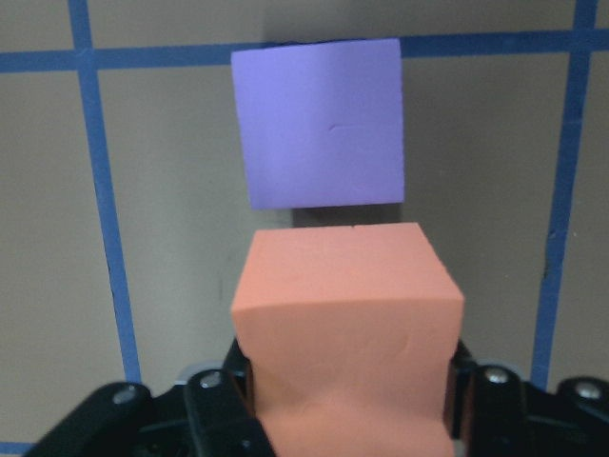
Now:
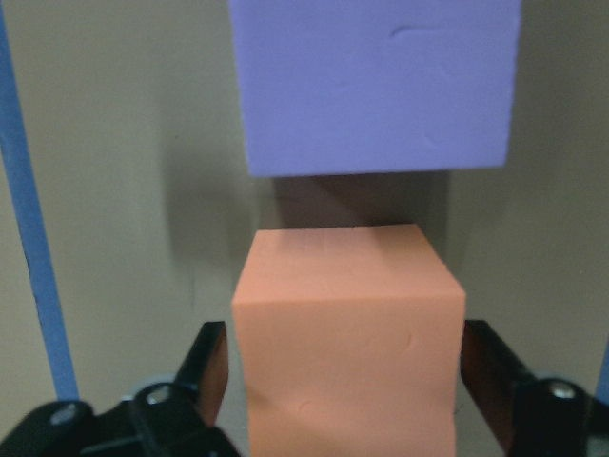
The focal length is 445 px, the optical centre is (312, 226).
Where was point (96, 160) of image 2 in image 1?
[157, 197]
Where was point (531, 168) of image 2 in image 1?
[461, 199]
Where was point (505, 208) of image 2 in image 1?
[445, 228]
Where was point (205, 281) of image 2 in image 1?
[229, 282]
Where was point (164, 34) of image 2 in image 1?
[202, 115]
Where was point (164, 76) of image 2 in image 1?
[202, 142]
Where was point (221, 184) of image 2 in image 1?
[240, 213]
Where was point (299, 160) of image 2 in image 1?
[279, 200]
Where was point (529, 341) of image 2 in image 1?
[473, 330]
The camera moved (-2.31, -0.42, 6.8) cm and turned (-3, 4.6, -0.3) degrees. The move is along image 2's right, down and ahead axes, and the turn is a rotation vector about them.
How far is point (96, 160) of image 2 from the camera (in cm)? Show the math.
In image 1: (157, 197)
Lens distortion: small
Corrected for the turn = (157, 197) rotated by (3, -4.6, 0.3) degrees = (115, 171)
Disparity in x = 115 - 96 = 19 px
Pixels from centre = 115 - 312 = -197 px
Depth = (focal length * move right - pixels from centre * move ahead) / disparity = (445 * (-2.31) - (-197) * 6.8) / 19 = (-1027.95 - (-1339.6)) / 19 = 311.65 / 19 = 16.4 cm
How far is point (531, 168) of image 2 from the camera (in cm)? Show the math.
In image 1: (461, 199)
Lens distortion: small
Corrected for the turn = (461, 199) rotated by (3, -4.6, 0.3) degrees = (423, 177)
Disparity in x = 423 - 531 = -108 px
Pixels from centre = 423 - 312 = 111 px
Depth = (focal length * move right - pixels from centre * move ahead) / disparity = (445 * (-2.31) - 111 * 6.8) / (-108) = (-1027.95 - 754.8) / (-108) = -1782.75 / (-108) = 16.5 cm
